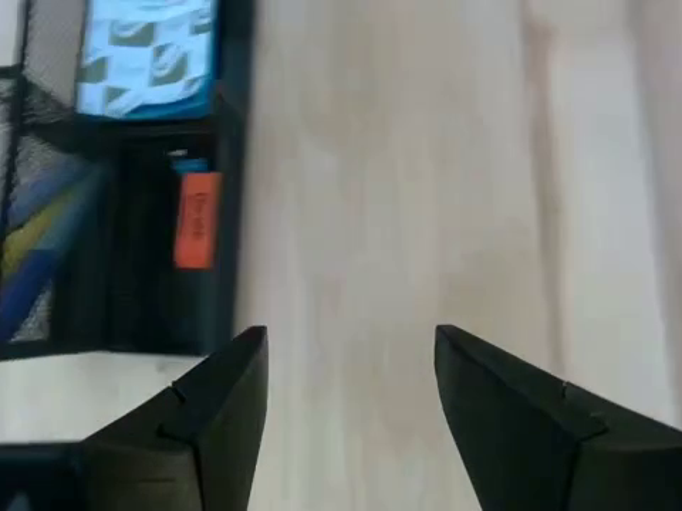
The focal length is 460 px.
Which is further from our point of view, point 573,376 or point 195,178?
point 195,178

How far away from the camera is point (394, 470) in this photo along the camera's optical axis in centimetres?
21.2

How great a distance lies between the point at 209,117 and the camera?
0.243 m

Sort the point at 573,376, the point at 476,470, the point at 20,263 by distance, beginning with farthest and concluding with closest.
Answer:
the point at 573,376, the point at 20,263, the point at 476,470

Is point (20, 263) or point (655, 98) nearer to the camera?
point (20, 263)

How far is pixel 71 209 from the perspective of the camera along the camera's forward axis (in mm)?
188

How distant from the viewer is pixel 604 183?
0.731 ft

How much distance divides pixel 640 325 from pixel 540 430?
17.7 centimetres

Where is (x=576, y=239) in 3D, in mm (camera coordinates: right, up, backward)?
(108, 7, -220)

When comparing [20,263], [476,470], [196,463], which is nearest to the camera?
[196,463]

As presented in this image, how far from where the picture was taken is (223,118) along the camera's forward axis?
24.3 cm

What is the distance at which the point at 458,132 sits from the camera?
0.234 metres

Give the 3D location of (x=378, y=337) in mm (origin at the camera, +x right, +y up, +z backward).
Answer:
(18, -39, -222)

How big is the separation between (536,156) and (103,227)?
0.207 metres

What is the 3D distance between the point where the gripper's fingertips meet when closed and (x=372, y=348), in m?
0.115

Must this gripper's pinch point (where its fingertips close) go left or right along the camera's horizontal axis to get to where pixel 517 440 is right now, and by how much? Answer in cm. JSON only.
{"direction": "right", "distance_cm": 2.6}

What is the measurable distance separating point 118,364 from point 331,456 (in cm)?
12.1

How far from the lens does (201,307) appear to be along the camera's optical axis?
0.234 meters

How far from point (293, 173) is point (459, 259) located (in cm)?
9.4

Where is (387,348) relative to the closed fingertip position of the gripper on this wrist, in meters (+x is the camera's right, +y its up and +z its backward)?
(0.020, -0.024, -0.111)

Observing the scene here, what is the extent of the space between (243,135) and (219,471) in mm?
203

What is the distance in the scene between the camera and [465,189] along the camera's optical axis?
0.751 ft

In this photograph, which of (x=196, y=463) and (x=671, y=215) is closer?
(x=196, y=463)

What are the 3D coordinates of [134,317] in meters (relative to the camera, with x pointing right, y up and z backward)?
(-0.106, -0.031, -0.226)

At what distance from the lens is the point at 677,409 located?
0.674 feet

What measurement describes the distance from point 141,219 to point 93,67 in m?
0.094

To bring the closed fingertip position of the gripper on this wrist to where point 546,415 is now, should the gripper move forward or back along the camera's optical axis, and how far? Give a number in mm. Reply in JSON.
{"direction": "back", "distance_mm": 43}
